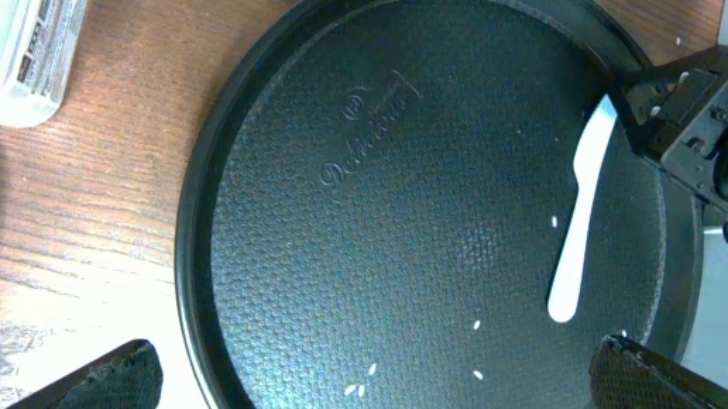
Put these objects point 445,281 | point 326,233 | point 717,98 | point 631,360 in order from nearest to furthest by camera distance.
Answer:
point 631,360, point 717,98, point 326,233, point 445,281

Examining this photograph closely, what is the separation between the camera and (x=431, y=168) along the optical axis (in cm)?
28.2

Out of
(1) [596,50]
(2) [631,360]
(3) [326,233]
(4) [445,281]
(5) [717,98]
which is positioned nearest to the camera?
(2) [631,360]

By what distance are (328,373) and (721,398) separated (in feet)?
0.71

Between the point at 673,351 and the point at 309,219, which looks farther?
the point at 673,351

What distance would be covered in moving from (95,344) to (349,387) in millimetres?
134

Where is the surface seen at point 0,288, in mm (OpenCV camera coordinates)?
(-170, 39, 218)

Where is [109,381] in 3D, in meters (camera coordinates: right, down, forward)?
(-0.044, 0.030, 0.079)

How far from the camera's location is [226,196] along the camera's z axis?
24.4 centimetres

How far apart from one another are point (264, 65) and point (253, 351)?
152 millimetres

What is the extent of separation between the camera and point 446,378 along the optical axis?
0.929ft

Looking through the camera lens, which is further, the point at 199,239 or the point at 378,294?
the point at 378,294

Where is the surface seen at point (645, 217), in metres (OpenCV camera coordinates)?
(0.209, 0.010, 0.333)

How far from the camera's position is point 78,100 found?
22.7 centimetres

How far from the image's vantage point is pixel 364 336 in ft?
0.88

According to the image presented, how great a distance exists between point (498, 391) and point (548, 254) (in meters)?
0.10

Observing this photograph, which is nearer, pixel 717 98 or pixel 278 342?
pixel 717 98

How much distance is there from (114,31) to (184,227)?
0.10 metres

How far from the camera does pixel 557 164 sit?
1.023ft

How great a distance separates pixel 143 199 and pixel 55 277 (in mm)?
54

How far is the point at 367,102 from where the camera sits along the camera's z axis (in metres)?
0.27

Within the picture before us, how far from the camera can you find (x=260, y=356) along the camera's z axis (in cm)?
24.8

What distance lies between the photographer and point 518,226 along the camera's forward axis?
0.992 ft
